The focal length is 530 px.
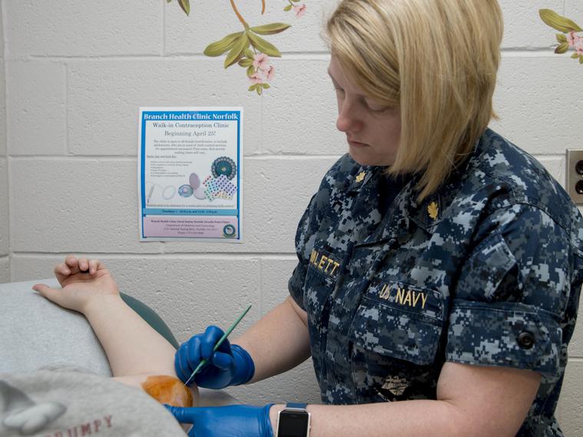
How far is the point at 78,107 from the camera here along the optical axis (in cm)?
157

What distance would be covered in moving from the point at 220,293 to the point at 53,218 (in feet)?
1.78

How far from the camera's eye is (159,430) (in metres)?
0.67

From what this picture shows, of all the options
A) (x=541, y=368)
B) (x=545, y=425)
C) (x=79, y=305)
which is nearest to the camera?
(x=541, y=368)

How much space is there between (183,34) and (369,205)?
32.0 inches

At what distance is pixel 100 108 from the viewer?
5.13 ft

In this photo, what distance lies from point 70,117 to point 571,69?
1404mm

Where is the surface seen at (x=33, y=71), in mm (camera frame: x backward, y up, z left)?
(-1576, 426, 744)

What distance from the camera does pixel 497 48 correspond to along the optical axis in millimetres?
859

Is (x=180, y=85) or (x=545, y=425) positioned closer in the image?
(x=545, y=425)

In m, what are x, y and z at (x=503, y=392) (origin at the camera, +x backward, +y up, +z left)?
(-0.80, -0.26, -0.32)

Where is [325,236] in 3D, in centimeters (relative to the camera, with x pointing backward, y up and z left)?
(-111, -4, -7)

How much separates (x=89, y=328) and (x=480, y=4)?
3.10 ft

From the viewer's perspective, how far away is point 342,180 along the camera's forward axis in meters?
1.18

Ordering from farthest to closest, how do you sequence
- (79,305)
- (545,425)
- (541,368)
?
1. (79,305)
2. (545,425)
3. (541,368)

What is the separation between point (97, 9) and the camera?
1.54 meters

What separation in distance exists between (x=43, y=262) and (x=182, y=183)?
494 mm

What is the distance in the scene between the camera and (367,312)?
93 centimetres

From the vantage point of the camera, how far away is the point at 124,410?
0.67m

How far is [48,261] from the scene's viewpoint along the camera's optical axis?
63.9 inches

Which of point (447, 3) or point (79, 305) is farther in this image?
point (79, 305)

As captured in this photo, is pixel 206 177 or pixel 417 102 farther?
pixel 206 177

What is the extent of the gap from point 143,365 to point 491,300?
0.66 metres
